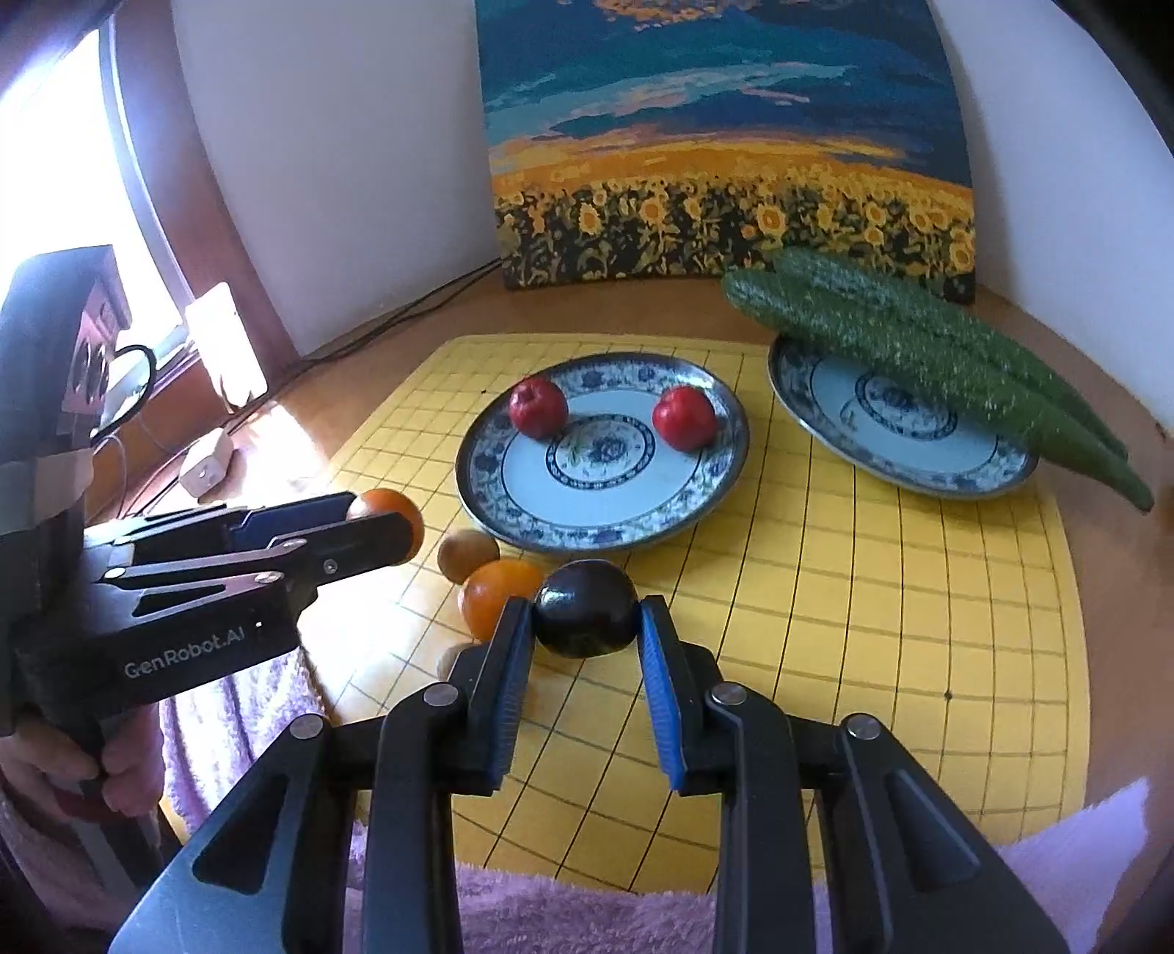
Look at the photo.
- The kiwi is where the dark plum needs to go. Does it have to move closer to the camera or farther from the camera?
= farther
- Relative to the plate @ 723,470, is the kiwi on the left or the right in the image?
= left
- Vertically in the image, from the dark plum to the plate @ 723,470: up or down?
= up
